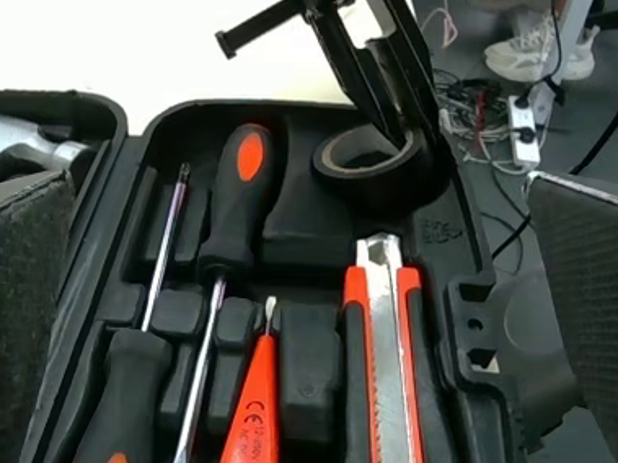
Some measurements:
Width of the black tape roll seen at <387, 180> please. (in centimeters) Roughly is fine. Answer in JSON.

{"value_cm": 4}

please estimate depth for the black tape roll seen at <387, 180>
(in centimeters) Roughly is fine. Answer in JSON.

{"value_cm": 26}

